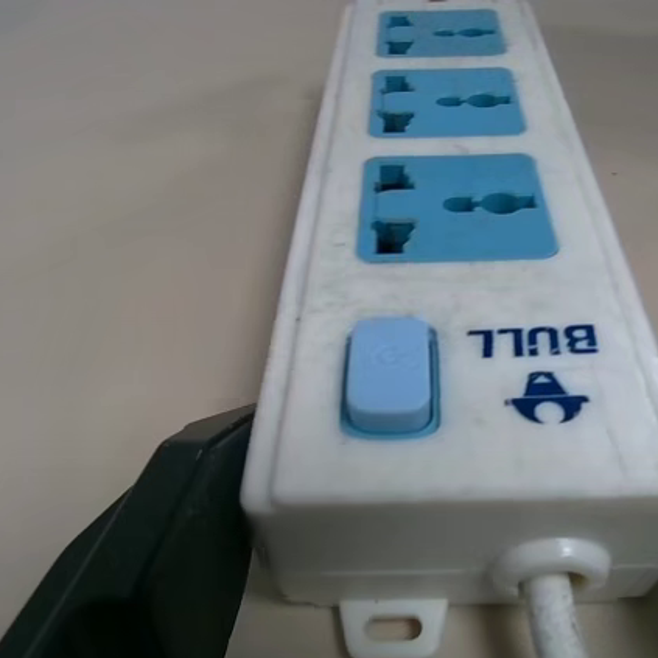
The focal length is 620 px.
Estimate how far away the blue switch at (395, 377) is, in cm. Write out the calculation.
Real span ~ 1.1 cm
Edge pixels: (346, 377), (434, 377)
Apparent span = 434 - 346 = 88 px
Depth = focal length * real span / apparent span = 620 * 1.1 / 88 = 7.8 cm
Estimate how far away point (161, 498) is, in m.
0.07
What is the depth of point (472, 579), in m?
0.08
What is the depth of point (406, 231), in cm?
10.5
